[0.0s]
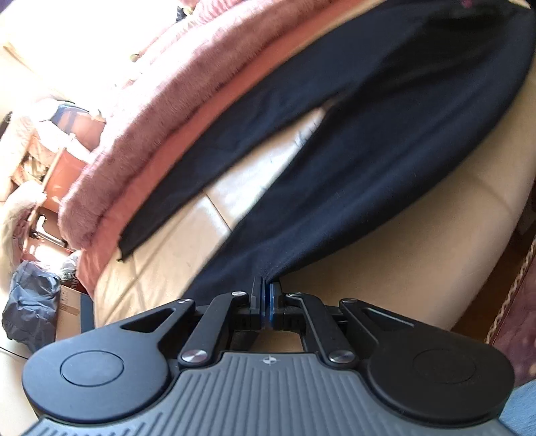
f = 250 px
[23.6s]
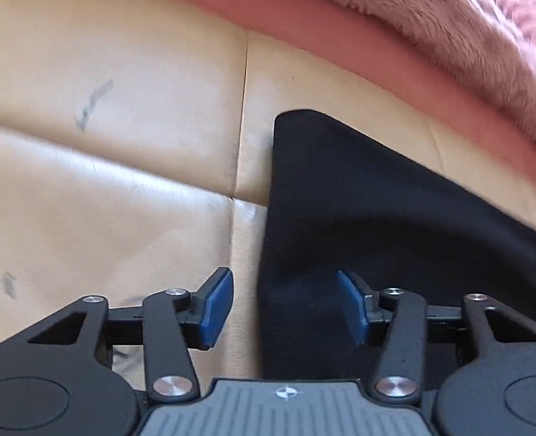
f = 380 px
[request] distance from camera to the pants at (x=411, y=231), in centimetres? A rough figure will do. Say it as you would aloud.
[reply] twenty-three centimetres
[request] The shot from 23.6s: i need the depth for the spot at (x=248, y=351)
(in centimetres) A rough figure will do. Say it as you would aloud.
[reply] seventeen centimetres
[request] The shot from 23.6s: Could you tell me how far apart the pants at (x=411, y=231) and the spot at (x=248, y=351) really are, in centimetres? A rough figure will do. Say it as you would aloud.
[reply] thirteen centimetres
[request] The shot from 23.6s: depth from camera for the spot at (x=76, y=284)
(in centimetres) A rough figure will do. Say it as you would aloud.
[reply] fifteen centimetres
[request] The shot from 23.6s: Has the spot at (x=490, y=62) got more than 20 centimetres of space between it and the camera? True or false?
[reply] true
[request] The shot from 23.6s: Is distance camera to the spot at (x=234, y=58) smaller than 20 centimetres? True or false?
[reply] false
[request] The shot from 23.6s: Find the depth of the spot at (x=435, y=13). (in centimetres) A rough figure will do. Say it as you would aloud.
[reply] thirty-four centimetres
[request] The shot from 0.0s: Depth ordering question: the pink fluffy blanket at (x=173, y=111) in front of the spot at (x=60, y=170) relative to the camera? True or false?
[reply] true
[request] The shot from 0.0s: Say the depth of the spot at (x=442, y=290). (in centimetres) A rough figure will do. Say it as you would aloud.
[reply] fourteen centimetres
